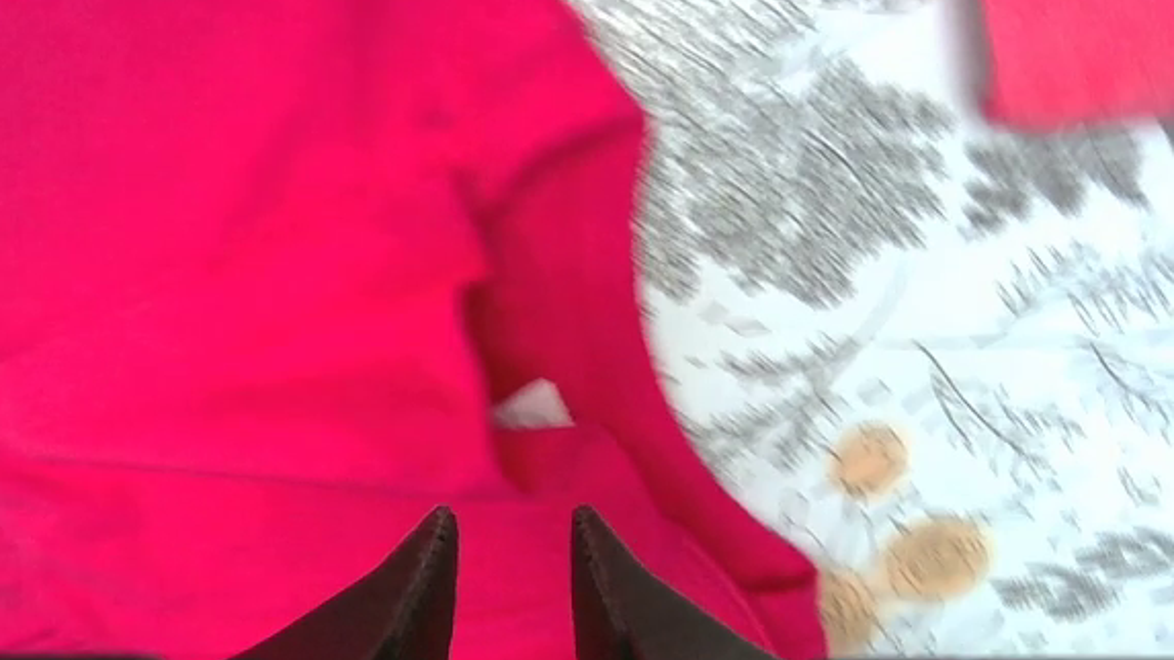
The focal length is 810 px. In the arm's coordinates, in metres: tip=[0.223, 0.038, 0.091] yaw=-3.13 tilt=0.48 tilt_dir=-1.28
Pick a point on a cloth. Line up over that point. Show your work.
Cloth: pixel (238, 201)
Spot straight below the gripper: (558, 374)
Offset right in the image ~ -0.086 m
Offset up in the image ~ 0.046 m
Image right, in the arm's axes = (cos(yaw), sin(yaw)) = (cos(-3.13), sin(-3.13)) = (-1.000, -0.012)
Image up, in the arm's axes = (-sin(yaw), cos(yaw)) = (0.012, -1.000)
Move = offset right * image right + offset up * image up = -0.086 * (-1.000, -0.012) + 0.046 * (0.012, -1.000) = (0.087, -0.045) m
New position = tip + move = (0.223, 0.038) + (0.087, -0.045) = (0.310, -0.007) m
Length of the move = sqrt(0.087**2 + (-0.045)**2) = 0.098 m
Already lined up (within 0.02 m)? 0.098 >= 0.02, so no
